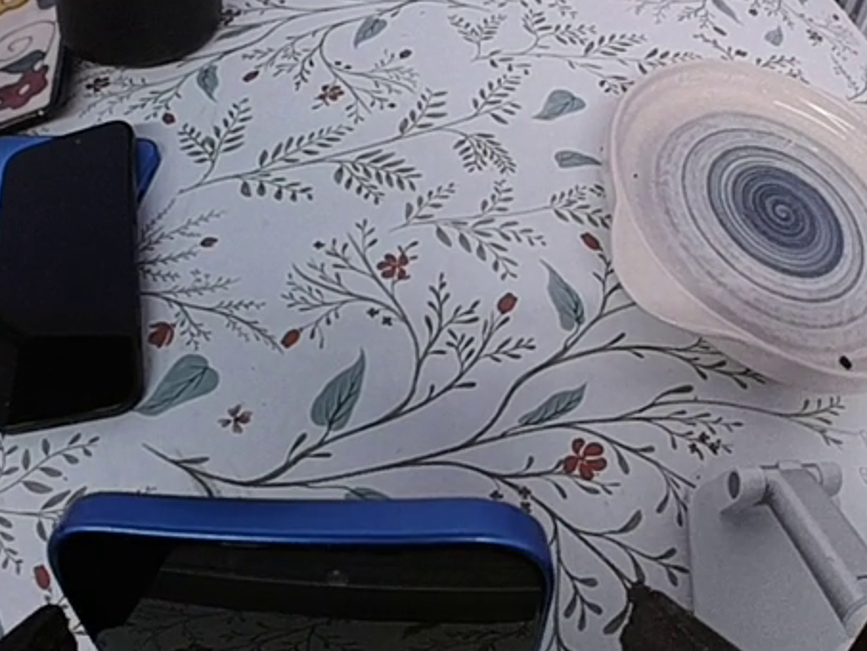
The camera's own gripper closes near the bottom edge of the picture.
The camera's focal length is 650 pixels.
Measure the sideways offset of the black phone seen at (62, 341) from the jaws.
112 millimeters left
In the direction the gripper is pointing, how far off is the black phone seen at (62, 341)?
153 millimeters
If I want the fingers aimed exactly at the blue phone seen at (343, 634), how do I shift them without going forward?
1 millimeter left, then 10 millimeters up
